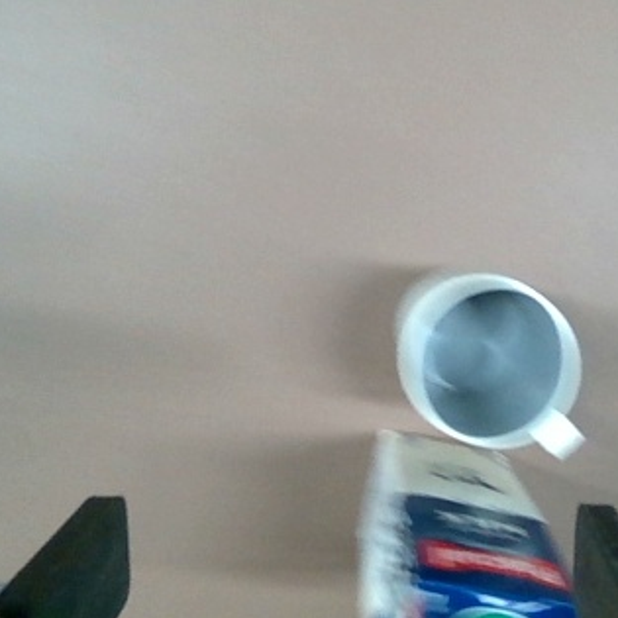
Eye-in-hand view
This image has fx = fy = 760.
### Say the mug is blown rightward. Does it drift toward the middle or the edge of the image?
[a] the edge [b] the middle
a

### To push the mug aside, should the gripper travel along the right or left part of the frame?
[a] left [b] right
b

